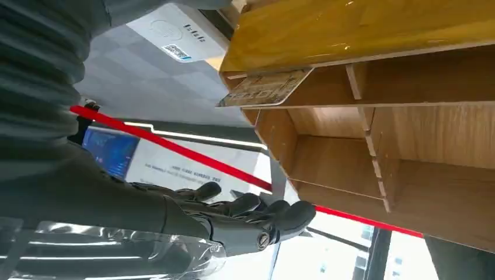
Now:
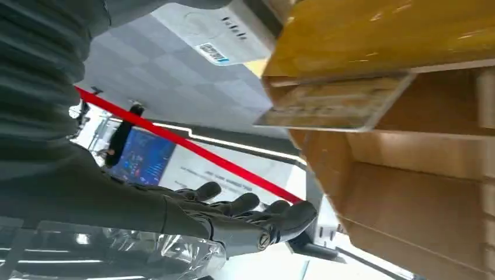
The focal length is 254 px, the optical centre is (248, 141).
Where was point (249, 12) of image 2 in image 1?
[206, 20]
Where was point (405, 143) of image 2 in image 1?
[330, 117]
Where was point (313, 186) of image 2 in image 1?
[276, 168]
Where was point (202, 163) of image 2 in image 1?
[168, 159]
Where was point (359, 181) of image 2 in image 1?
[302, 149]
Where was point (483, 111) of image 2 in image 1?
[352, 89]
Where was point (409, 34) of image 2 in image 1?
[310, 42]
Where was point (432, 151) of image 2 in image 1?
[348, 120]
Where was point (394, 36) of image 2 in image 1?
[303, 43]
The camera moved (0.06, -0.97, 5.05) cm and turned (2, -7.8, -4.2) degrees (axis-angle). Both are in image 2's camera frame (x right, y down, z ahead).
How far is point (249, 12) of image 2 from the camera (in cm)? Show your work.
Same point in image 1: (206, 20)
Lens distortion: small
With the camera's turn undone = (206, 20) rotated by (-2, 7.8, 4.2) degrees = (250, 31)
Disparity in y = 31 - 12 = 19 px
Pixels from centre = 31 - 141 = -110 px
Depth = (focal length · move down - pixels from centre · move ahead) / disparity = (254 · (-0.97) - (-110) · 5.05) / 19 = (-246.38 - (-555.5)) / 19 = 309.12 / 19 = 16.3 cm
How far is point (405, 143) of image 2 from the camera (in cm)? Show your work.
Same point in image 1: (330, 117)
Lens distortion: small
With the camera's turn undone = (330, 117) rotated by (-2, 7.8, 4.2) degrees = (371, 133)
Disparity in x = 371 - 405 = -34 px
Pixels from centre = 371 - 248 = 123 px
Depth = (focal length · move right - pixels from centre · move ahead) / disparity = (254 · 0.06 - 123 · 5.05) / (-34) = (15.24 - 621.15) / (-34) = -605.91 / (-34) = 17.8 cm
